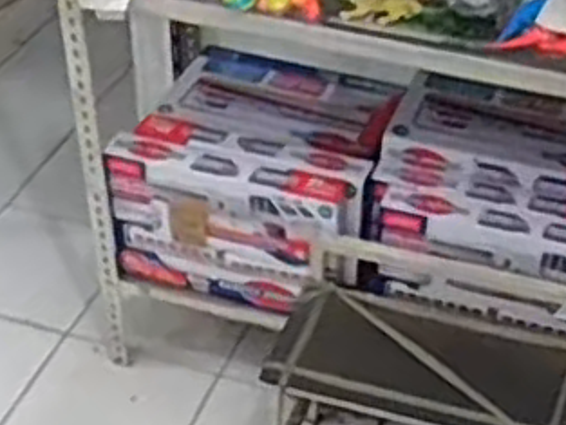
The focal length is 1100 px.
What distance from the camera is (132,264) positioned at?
1797mm

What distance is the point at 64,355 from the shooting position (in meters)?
1.941

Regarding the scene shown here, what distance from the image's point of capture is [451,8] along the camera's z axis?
142.8 centimetres

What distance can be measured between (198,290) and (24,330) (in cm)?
41.4

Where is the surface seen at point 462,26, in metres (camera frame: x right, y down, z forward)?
(0.226, -0.234, 1.391)

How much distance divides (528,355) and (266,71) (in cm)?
69.5

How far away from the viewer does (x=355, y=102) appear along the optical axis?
74.08 inches

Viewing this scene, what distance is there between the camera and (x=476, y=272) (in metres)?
1.582

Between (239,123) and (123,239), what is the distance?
0.867ft

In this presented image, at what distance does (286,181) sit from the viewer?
164.4 cm

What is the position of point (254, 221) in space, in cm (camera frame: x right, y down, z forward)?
(-4.3, 1.4, 166.7)

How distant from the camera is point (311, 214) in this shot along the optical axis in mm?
1617

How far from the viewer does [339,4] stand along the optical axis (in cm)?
150.2

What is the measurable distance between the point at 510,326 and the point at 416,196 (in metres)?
0.236

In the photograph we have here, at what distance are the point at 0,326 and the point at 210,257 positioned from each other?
517 mm

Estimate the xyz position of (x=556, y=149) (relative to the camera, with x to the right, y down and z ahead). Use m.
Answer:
(0.409, -0.095, 1.641)

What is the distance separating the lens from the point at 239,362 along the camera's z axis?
6.057 ft
